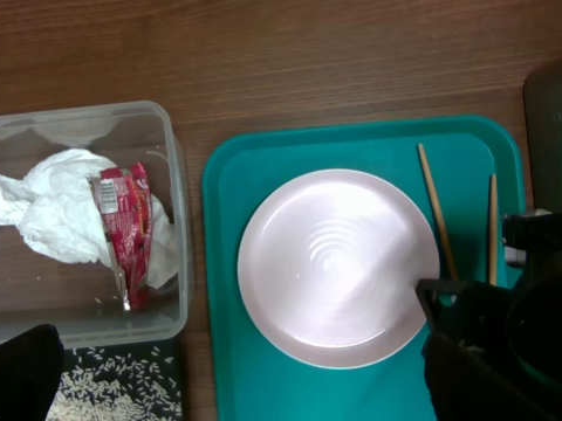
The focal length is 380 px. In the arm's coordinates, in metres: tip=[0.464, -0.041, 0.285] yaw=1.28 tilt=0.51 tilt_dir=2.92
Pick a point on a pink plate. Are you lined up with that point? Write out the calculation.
Pink plate: pixel (340, 246)
Where the gripper would land: (255, 261)
Offset right in the picture ≈ 0.083 m
Offset up in the picture ≈ 0.015 m
Picture right, in the arm's axes = (cos(yaw), sin(yaw)) = (cos(1.28), sin(1.28)) = (0.287, 0.958)
Picture up, in the arm's axes = (-sin(yaw), cos(yaw)) = (-0.958, 0.287)
Move = offset right × picture right + offset up × picture up = 0.083 × (0.287, 0.958) + 0.015 × (-0.958, 0.287) = (0.009, 0.084) m
Target = tip + move = (0.464, -0.041) + (0.009, 0.084) = (0.473, 0.043) m
Distance to move = √(0.009² + 0.084²) = 0.084 m
Lined up (within 0.02 m)? 0.084 ≥ 0.02, so no
